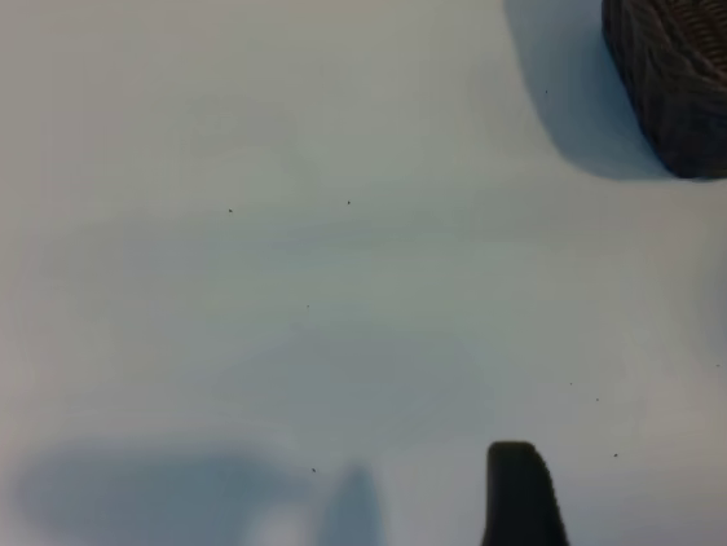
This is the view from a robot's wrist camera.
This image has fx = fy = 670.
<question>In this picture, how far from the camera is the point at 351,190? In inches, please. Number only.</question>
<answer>13.6</answer>
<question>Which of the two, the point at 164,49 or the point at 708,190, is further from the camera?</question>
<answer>point at 164,49</answer>
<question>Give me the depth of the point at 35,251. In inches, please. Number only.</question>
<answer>13.0</answer>
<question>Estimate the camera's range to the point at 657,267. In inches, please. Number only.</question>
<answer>12.6</answer>
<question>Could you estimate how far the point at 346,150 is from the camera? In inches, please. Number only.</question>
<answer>14.1</answer>
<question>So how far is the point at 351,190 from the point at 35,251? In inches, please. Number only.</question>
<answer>6.2</answer>
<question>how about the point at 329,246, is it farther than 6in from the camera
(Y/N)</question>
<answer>Y</answer>
